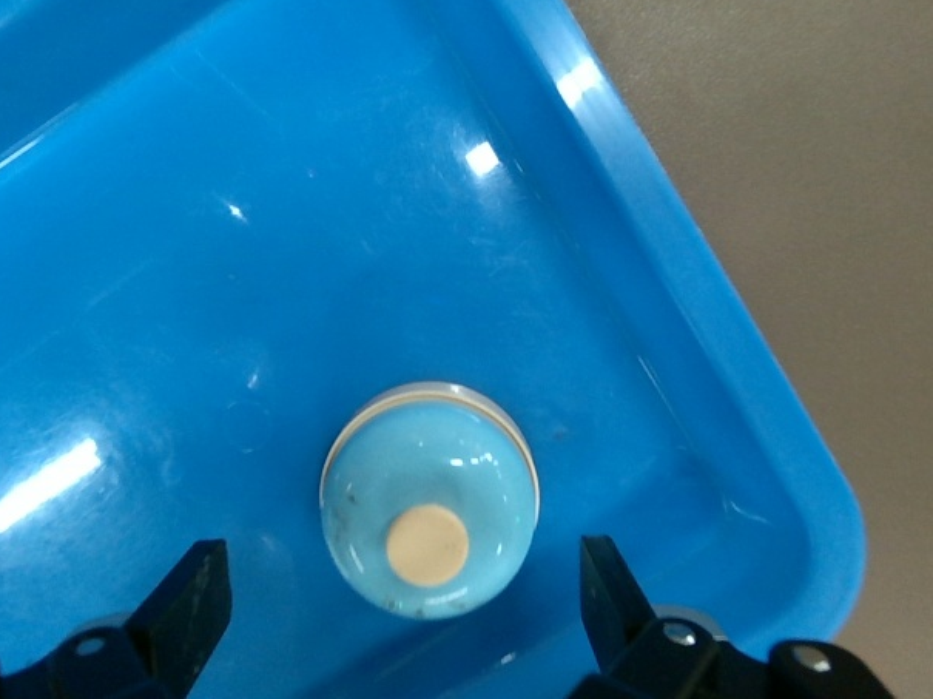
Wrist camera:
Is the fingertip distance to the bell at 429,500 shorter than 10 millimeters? nope
